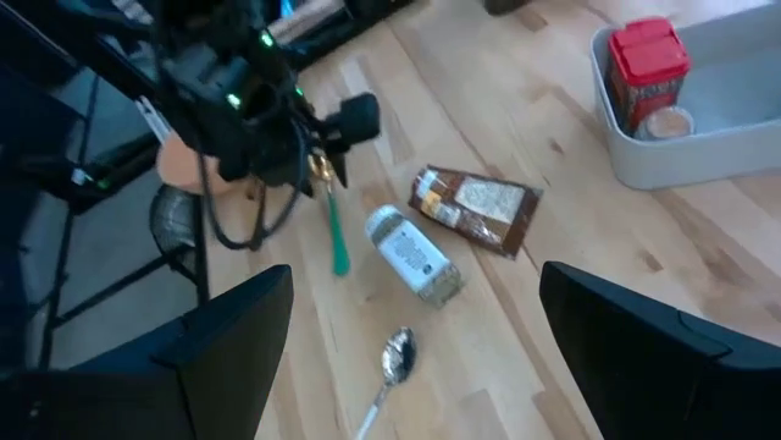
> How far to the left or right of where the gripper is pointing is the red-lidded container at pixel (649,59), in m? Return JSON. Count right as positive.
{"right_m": 0.201}
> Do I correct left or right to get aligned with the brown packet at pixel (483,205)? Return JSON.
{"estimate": "right"}
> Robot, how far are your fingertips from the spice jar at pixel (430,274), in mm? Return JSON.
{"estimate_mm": 250}
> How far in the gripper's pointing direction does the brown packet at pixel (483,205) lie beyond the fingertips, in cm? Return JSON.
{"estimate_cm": 28.7}
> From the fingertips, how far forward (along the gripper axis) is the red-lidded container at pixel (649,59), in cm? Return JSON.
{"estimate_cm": 24.7}
